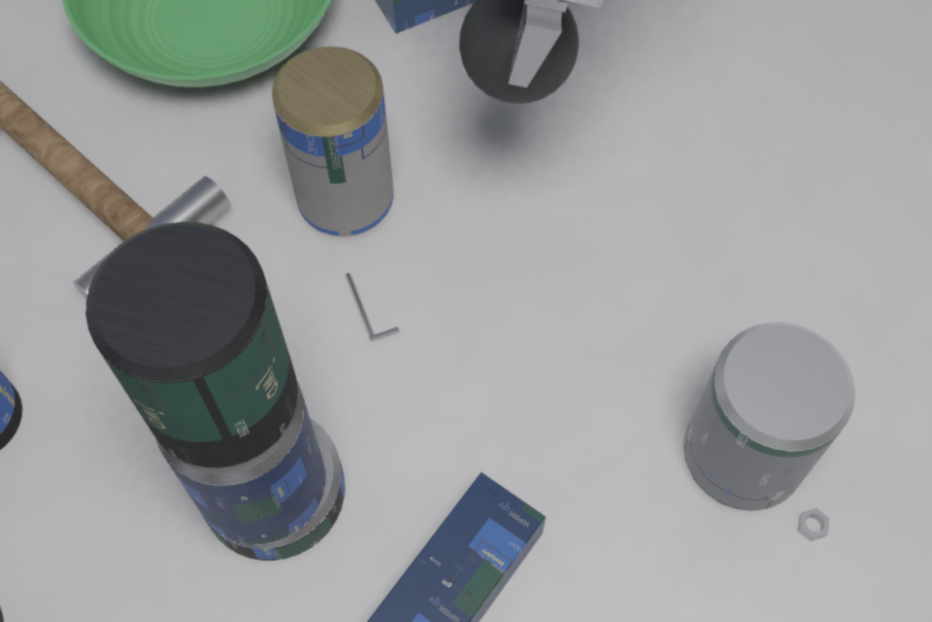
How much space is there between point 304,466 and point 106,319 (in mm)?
162

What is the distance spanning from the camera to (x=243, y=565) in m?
0.687

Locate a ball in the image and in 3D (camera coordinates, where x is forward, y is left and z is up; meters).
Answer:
[497, 50], at (0.628, -0.017, 0.139)

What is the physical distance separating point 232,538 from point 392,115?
33.2 centimetres

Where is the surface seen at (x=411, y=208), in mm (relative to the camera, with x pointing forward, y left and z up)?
(799, 37, 70)

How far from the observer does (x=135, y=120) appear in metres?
0.833

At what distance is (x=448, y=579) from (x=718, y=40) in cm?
45.4

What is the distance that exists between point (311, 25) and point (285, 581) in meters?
0.373

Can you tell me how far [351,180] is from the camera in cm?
72.8

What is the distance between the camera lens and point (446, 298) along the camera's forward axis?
768 mm

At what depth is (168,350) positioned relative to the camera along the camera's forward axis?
46.9 centimetres

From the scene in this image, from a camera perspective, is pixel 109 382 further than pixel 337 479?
Yes

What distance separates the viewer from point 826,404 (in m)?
0.615

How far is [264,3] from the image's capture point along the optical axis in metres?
0.876

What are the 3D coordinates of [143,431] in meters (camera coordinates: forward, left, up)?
(0.726, 0.199, -0.074)

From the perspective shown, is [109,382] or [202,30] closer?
[109,382]

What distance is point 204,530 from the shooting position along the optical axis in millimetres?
697

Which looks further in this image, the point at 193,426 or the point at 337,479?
the point at 337,479
